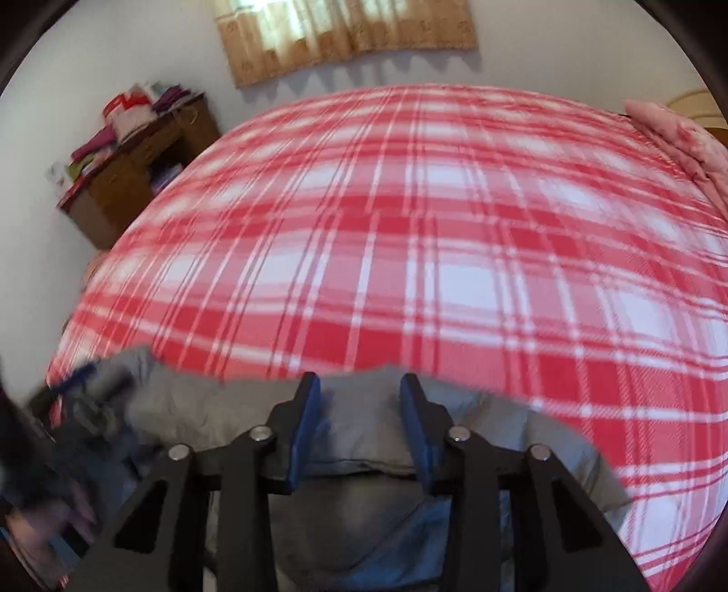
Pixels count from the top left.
The range from the camera to the spot at (329, 78) is 123.1 centimetres.
Comparing the spot at (451, 248) with the spot at (138, 179), the object at greater depth is the spot at (138, 179).
The Euclidean distance from the spot at (329, 78) to the spot at (451, 248) measures 170.8 centimetres.
